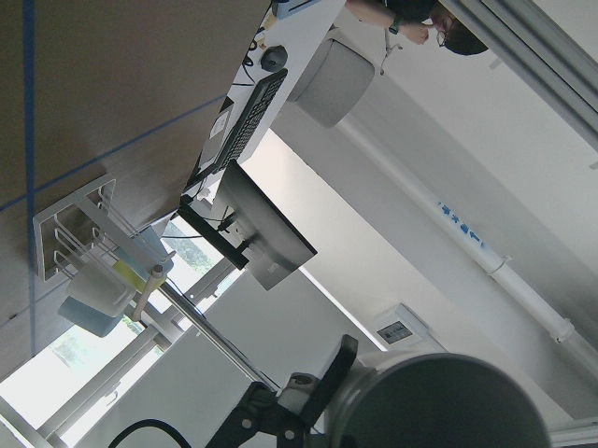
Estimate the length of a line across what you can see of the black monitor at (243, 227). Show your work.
Physical size: about 30.6 cm
Endpoints: (216, 197), (286, 275)
Apparent size = sqrt((286 - 216)^2 + (275 - 197)^2) = 105 px
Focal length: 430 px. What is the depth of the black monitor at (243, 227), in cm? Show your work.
Distance from the camera = focal length * physical size / apparent size = 430 * 30.6 / 105 = 125.3 cm
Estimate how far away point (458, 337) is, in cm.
257.3
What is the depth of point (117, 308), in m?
0.675
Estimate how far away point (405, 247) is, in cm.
248.5
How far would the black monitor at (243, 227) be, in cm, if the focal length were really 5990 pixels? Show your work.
Distance from the camera = focal length * physical size / apparent size = 5990 * 30.6 / 105 = 1745.7 cm
